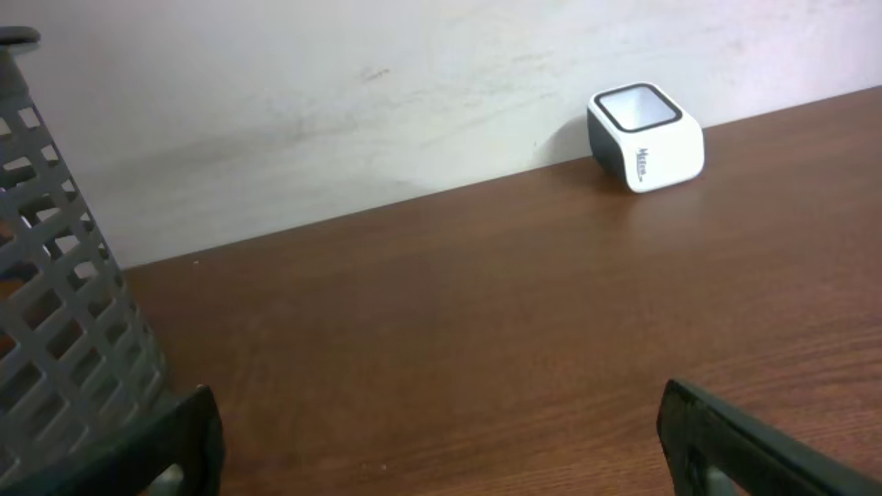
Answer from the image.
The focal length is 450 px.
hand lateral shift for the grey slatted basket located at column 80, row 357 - left 0.22 metres
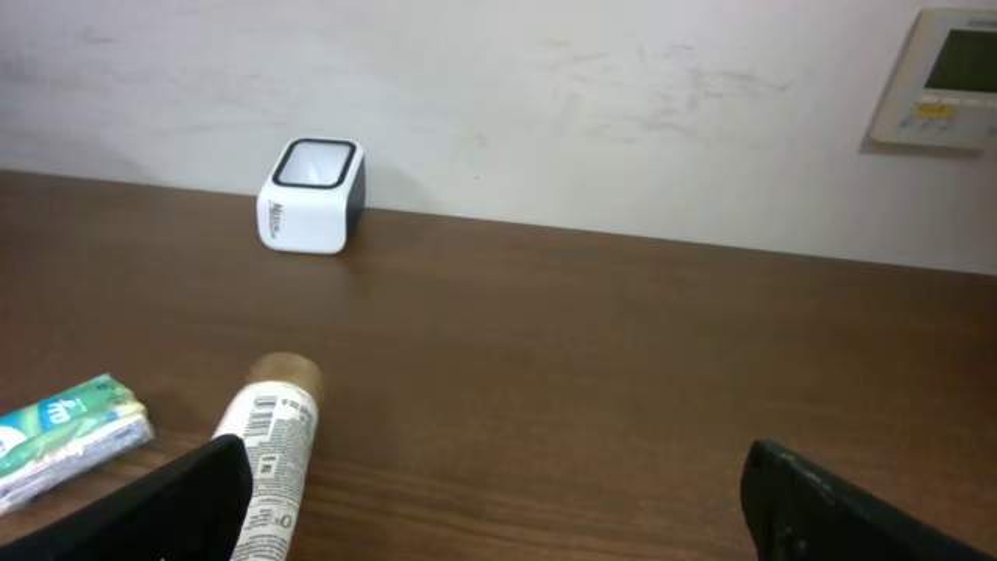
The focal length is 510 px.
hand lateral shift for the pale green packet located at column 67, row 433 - left 0.23 metres
